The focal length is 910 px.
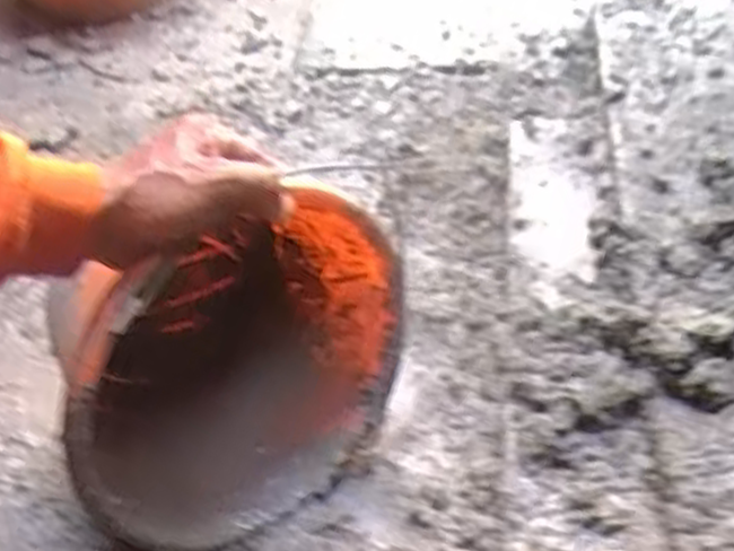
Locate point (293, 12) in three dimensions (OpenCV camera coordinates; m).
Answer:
(-0.092, -0.326, 1.129)

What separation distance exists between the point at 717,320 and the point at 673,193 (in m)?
0.174

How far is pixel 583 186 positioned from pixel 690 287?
0.520 feet

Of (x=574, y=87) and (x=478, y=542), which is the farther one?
(x=574, y=87)

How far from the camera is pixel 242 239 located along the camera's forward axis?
704 millimetres

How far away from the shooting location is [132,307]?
19.46 inches

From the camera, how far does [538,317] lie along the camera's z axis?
2.265 feet

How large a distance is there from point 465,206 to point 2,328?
416 millimetres

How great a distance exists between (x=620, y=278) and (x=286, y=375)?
0.269 meters

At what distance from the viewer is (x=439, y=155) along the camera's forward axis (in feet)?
2.957

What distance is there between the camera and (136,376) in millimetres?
697

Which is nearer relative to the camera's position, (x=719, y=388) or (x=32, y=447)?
(x=719, y=388)

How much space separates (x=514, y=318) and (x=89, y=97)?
57.6 centimetres

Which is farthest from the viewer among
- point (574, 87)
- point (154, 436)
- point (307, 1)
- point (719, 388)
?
point (307, 1)

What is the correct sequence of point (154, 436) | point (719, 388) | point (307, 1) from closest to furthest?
point (719, 388), point (154, 436), point (307, 1)

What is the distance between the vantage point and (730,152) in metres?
0.772

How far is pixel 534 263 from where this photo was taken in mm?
752

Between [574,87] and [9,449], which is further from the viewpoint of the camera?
[574,87]

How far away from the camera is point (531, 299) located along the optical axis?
0.708 m

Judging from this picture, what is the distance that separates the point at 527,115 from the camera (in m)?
0.881

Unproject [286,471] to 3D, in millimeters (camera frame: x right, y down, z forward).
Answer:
(-57, 139, 647)

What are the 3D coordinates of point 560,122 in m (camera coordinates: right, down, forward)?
(0.183, -0.145, 0.862)

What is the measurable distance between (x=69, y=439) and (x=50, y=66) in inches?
26.90
